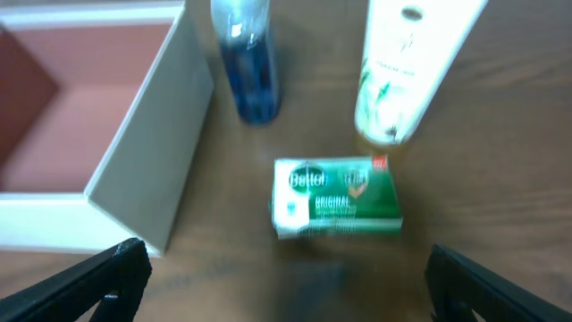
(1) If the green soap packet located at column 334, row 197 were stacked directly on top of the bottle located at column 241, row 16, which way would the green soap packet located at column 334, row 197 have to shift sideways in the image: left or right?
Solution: left
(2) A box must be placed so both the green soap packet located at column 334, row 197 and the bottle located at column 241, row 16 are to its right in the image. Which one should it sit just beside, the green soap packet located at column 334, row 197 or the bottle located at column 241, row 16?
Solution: the bottle
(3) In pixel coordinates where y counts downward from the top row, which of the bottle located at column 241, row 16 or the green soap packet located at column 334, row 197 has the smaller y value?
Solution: the bottle
